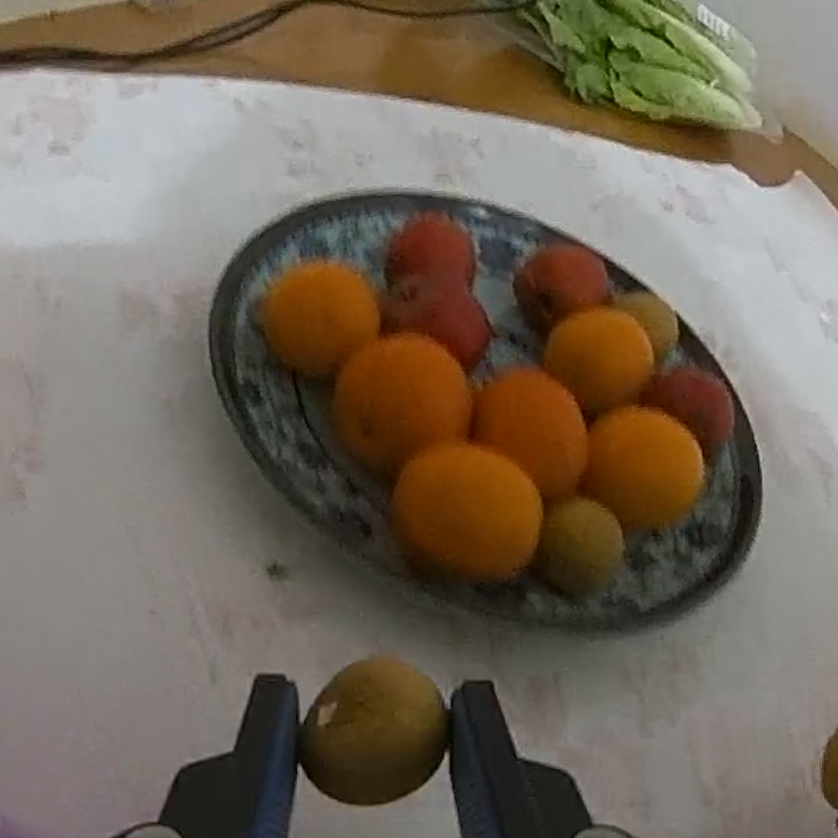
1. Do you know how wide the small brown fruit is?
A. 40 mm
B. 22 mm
B
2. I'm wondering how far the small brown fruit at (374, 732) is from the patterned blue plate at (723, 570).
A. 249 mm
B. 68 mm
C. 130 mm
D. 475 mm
C
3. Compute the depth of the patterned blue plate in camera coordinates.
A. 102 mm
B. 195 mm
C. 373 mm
B
